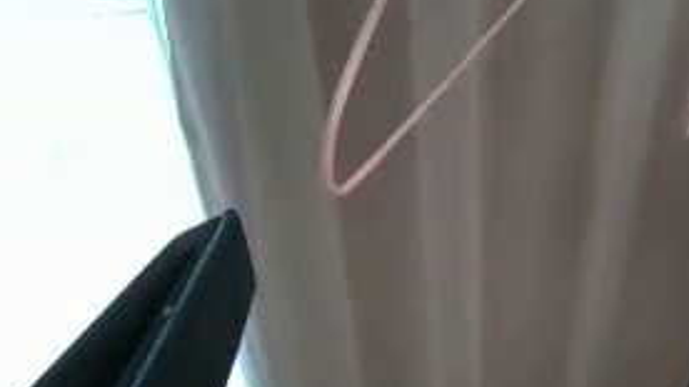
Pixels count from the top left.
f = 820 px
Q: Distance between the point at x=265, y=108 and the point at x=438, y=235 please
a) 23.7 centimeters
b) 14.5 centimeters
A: a) 23.7 centimeters
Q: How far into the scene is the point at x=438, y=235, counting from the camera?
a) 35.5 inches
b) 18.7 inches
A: a) 35.5 inches
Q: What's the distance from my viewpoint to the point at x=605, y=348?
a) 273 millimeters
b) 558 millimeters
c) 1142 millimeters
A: c) 1142 millimeters
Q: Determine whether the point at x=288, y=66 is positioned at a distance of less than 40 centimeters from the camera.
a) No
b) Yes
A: a) No
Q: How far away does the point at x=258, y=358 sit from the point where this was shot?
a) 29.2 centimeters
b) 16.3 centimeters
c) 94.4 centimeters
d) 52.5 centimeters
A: c) 94.4 centimeters
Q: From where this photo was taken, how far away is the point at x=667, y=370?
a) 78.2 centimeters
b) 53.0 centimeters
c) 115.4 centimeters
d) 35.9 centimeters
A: c) 115.4 centimeters
